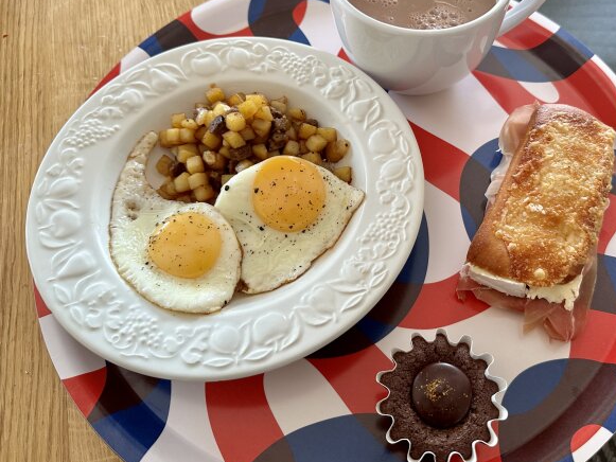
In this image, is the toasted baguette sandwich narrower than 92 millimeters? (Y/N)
Y.
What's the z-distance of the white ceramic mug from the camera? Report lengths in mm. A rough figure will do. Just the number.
510
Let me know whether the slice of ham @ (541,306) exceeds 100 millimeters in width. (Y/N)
N.
